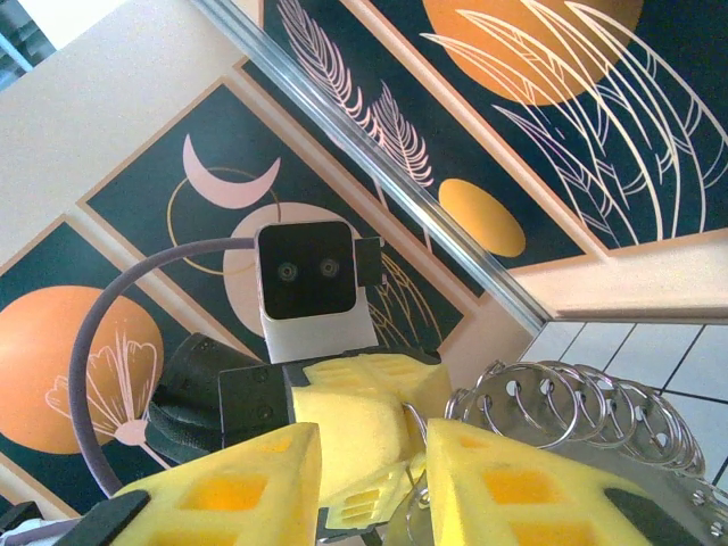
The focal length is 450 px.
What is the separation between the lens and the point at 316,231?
7.61 inches

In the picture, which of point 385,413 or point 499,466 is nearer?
point 499,466

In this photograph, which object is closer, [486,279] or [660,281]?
[660,281]

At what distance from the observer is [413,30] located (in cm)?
52.9

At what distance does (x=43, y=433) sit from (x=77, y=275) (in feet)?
0.81

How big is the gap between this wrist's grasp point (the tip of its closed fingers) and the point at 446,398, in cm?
4.6

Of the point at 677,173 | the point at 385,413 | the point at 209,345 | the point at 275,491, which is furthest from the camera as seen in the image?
the point at 677,173

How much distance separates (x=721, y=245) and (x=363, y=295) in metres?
0.45

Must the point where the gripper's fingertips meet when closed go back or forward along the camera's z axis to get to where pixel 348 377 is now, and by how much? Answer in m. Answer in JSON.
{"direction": "forward", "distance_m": 0.050}

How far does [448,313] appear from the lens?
0.85 metres

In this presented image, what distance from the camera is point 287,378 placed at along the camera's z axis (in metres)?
0.16

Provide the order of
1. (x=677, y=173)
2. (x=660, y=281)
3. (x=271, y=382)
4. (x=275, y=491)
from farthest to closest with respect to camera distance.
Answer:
1. (x=660, y=281)
2. (x=677, y=173)
3. (x=271, y=382)
4. (x=275, y=491)

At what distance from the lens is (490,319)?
0.86m

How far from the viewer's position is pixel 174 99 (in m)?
0.77

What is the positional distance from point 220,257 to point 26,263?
290 mm

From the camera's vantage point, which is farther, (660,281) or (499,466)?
(660,281)

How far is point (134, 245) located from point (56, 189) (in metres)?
0.15

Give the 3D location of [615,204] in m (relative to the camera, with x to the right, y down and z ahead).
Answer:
(0.292, -0.085, 0.517)

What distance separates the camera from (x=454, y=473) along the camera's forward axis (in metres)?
0.07

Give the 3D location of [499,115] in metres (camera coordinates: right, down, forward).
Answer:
(0.164, -0.195, 0.538)

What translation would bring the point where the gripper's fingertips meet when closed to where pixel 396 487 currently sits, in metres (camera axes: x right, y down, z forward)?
(0.007, 0.022, 0.027)

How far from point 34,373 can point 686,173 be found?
0.89 m

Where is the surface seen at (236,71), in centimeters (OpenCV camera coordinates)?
(-22.7, -36.7, 79.4)

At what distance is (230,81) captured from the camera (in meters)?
0.79

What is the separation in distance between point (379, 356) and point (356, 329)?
2.6 cm

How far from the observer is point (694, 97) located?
0.37 metres

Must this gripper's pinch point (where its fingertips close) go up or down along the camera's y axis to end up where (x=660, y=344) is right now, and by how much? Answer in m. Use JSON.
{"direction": "down", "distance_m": 0.049}
